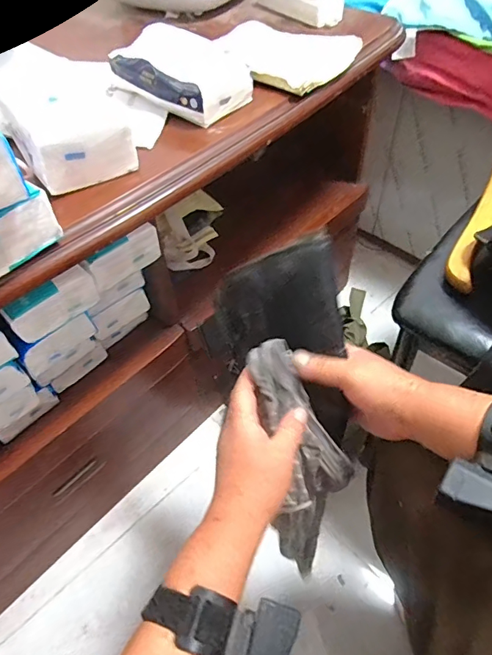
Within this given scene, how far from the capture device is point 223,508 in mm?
331

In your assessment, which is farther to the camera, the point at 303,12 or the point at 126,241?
the point at 303,12

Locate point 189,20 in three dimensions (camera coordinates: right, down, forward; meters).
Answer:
(-0.091, -0.496, 0.736)

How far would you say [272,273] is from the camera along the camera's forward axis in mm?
417

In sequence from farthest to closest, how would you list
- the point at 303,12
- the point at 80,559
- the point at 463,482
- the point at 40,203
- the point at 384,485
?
1. the point at 80,559
2. the point at 303,12
3. the point at 384,485
4. the point at 40,203
5. the point at 463,482

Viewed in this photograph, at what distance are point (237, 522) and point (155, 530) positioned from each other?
20.86 inches

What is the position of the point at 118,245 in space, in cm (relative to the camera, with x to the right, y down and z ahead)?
(-13.8, -8.9, 49.5)

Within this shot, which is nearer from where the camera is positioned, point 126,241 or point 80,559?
point 126,241

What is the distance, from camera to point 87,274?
477 mm

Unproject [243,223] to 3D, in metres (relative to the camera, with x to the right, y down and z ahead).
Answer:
(-0.005, -0.227, 0.994)

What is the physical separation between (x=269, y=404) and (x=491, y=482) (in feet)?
0.57

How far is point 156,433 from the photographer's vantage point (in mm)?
878

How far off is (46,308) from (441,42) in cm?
74.5

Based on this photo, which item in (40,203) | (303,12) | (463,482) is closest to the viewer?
(463,482)

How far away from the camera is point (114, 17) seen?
0.73 metres

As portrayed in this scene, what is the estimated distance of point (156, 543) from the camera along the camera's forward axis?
2.548 ft

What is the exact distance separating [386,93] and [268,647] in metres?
0.99

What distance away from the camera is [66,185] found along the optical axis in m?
0.42

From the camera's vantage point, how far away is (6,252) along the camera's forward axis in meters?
0.36

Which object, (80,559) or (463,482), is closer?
(463,482)

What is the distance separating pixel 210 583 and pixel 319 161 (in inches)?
31.16

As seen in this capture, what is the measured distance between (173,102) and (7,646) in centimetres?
80.1

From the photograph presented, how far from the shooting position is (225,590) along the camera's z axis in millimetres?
298
